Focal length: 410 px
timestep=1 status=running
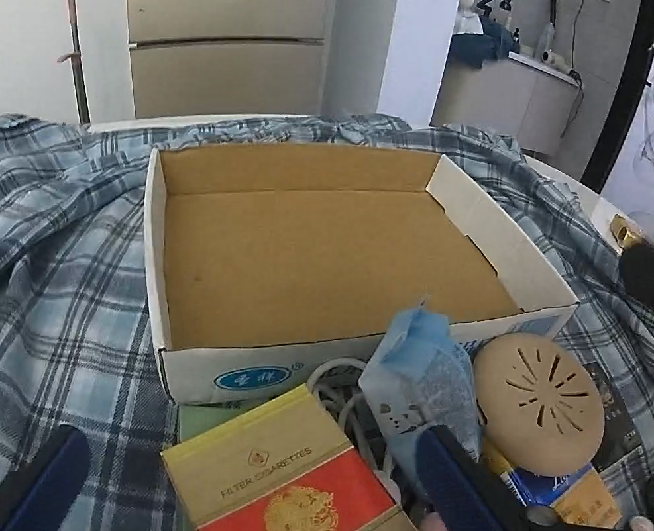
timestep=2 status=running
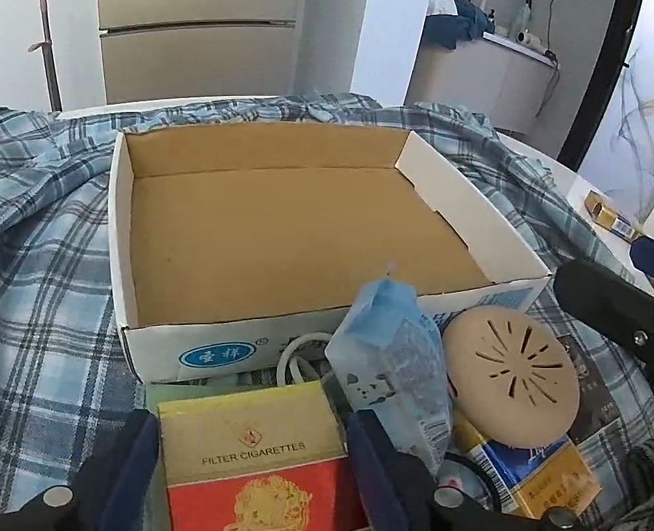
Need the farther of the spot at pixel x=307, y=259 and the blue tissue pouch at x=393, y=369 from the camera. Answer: spot at pixel x=307, y=259
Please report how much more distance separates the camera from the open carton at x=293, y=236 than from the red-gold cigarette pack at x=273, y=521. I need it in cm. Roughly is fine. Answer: 17
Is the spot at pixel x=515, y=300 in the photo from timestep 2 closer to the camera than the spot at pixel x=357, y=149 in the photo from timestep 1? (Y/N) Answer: Y
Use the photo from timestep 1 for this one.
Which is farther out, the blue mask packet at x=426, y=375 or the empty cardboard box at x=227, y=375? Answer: empty cardboard box
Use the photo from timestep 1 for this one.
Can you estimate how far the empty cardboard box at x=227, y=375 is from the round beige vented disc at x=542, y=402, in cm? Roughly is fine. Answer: 15
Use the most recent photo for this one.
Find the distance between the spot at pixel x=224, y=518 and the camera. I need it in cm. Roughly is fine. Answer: 9
